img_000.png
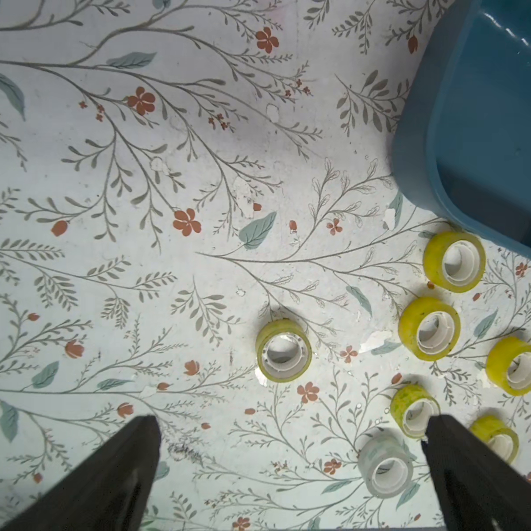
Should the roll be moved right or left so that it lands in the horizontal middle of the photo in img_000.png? Left.
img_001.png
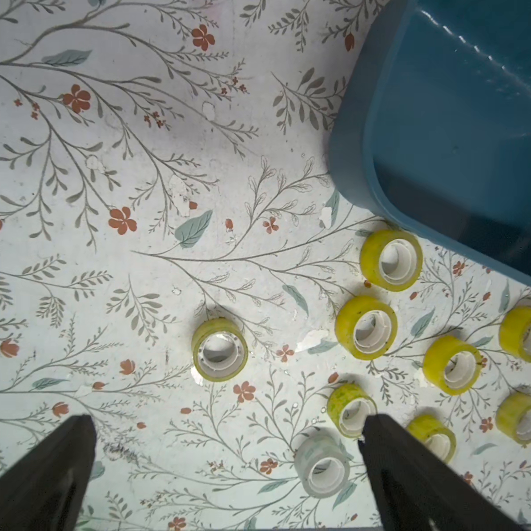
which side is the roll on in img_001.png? Right.
